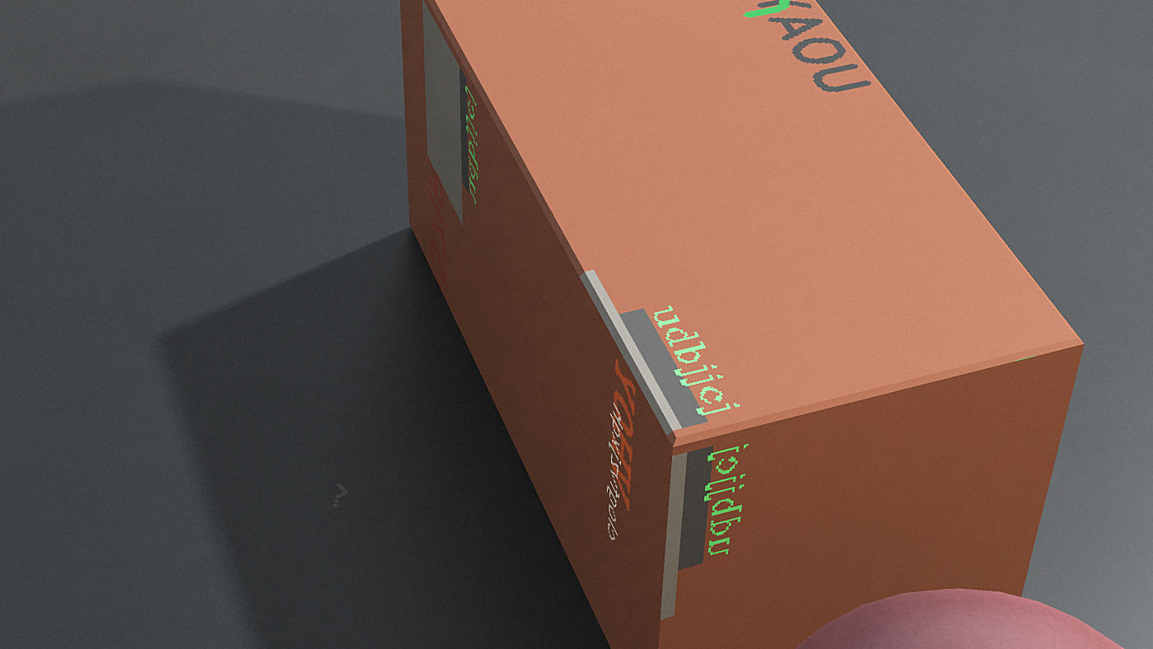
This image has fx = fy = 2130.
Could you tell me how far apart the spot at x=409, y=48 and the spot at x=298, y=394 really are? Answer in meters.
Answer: 0.066 m
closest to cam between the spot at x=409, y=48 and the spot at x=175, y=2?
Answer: the spot at x=409, y=48
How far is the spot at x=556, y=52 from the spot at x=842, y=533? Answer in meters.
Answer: 0.096 m
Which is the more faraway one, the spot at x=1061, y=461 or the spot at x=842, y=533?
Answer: the spot at x=1061, y=461
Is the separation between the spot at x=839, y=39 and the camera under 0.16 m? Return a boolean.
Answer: false
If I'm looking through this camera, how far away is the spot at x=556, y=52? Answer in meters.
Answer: 0.353 m
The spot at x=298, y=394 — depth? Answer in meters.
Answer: 0.386 m
